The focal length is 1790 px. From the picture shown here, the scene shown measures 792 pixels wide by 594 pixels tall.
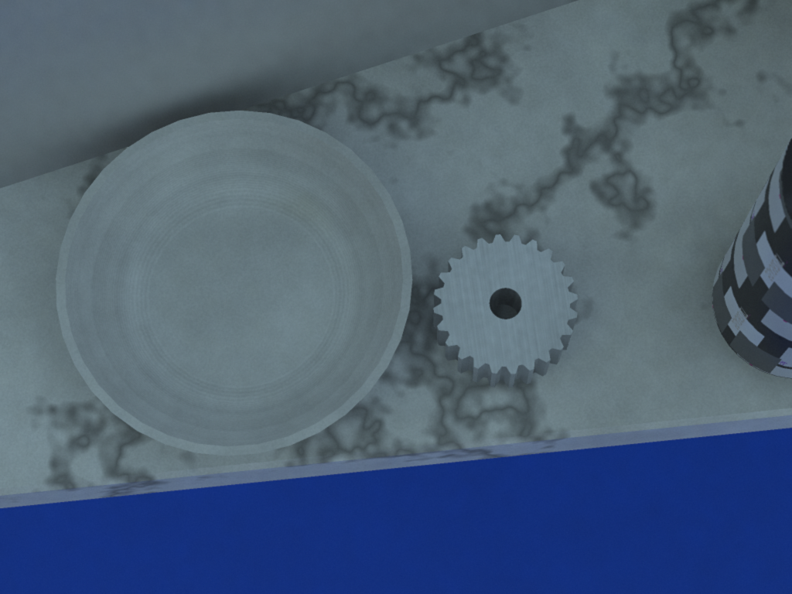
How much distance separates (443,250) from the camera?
60.7 cm

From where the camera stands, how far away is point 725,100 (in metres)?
0.618

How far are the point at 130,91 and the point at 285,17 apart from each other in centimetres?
5.7

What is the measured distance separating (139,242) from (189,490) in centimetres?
88.4

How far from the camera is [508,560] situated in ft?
4.741

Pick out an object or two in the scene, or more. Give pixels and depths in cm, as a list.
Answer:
- gear (515, 288): 58.1 cm

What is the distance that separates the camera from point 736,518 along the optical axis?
144.9 cm

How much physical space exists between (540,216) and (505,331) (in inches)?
2.05

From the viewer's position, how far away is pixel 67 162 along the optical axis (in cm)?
61.5

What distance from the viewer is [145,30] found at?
0.537 m

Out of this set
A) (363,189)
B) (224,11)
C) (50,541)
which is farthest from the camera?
(50,541)

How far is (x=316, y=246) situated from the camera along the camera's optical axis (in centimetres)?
60.5

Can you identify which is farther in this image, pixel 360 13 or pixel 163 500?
pixel 163 500

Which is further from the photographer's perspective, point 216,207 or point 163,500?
point 163,500

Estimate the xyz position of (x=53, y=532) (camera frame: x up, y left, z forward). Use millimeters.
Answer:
(-192, 279, 1459)

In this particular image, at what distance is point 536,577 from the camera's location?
1.441m

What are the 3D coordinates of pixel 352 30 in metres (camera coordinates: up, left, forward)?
(0.087, 0.014, 0.589)

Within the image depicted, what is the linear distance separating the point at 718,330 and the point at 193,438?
178mm
